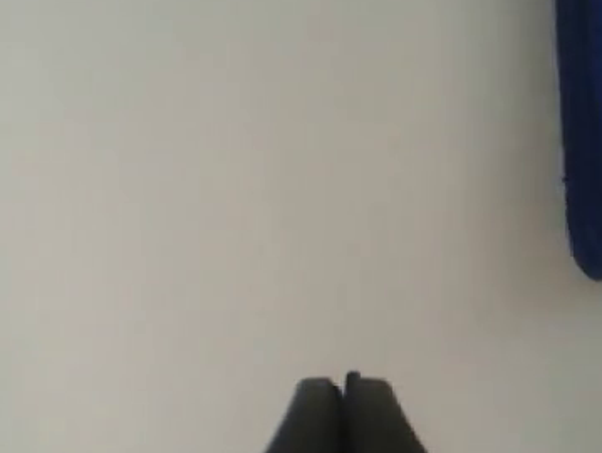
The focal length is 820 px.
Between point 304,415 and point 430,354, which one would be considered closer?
point 304,415

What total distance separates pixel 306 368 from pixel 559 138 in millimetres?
97

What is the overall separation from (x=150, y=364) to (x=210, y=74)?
0.279ft

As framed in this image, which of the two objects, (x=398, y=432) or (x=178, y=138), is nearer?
(x=398, y=432)

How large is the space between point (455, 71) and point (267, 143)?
0.176ft

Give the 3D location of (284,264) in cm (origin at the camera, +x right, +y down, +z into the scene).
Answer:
(-0.5, 1.1, 23.2)

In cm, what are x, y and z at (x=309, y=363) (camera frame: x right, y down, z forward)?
(0.2, 4.0, 24.0)

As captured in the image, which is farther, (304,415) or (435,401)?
(435,401)

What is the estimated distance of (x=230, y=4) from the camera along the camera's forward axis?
213mm

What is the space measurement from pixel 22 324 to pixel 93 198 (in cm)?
4.2

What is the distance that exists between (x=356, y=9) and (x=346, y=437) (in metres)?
0.142

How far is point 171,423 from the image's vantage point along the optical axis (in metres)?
0.244

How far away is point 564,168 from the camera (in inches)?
8.90

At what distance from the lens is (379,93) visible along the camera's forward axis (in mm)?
219

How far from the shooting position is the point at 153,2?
0.696 ft

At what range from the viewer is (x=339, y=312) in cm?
23.6

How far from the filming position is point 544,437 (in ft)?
0.809

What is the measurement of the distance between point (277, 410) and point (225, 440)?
1.8 centimetres

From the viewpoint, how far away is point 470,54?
0.711 feet

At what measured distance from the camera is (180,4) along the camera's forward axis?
0.697 ft

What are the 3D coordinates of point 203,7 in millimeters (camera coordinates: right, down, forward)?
(-25, -56, 213)
